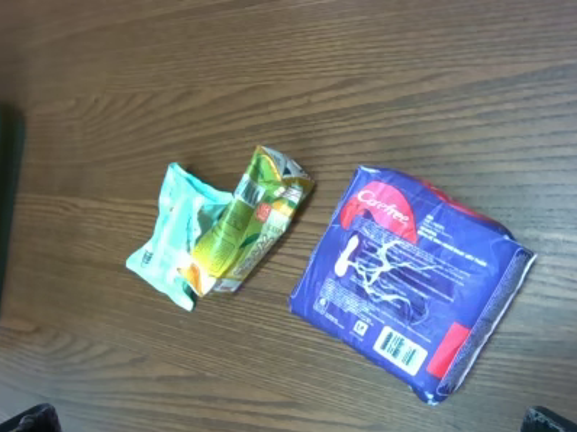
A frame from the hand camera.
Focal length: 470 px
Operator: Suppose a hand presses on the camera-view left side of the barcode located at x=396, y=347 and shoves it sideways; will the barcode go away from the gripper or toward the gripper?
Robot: Away from the gripper.
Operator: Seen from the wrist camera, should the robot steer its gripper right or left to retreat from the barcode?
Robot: Left.
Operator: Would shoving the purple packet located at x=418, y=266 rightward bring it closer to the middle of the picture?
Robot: No.
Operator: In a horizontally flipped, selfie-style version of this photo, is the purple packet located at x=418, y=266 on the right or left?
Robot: Left.
